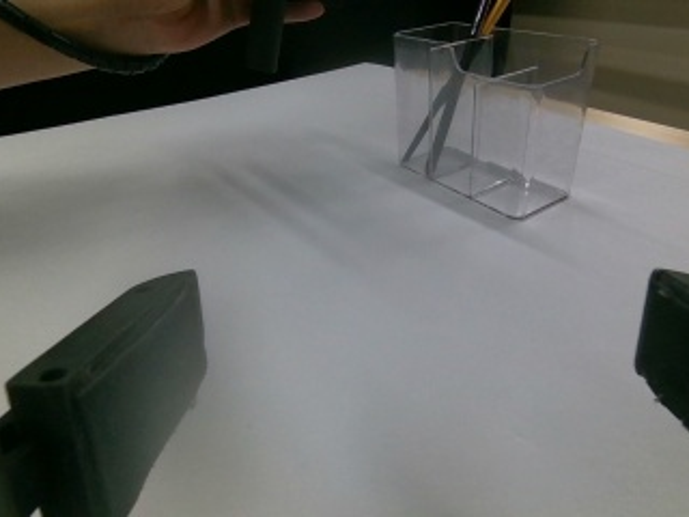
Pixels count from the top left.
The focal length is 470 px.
Q: Need depth of the spot at pixel (500,369) from the camera. Reply in plain English.
A: Roughly 7.8 inches from the viewpoint.
Q: Tell me how far it is between the spot at pixel (474,278) and the spot at pixel (545,123). Reply in plain English.
A: 4.0 inches or so.
Q: Based on this photo, what's the distance between the spot at pixel (500,369) and the spot at pixel (227,123)? Reply in plain English.
A: roughly 16.5 inches
Q: Let me know the depth of the spot at pixel (227,123). Reply in plain English.
A: It's 20.3 inches away.
Q: Which of these two is further from the camera: the spot at pixel (410,57), the spot at pixel (380,291)? Reply in plain English.
A: The spot at pixel (410,57) is further.
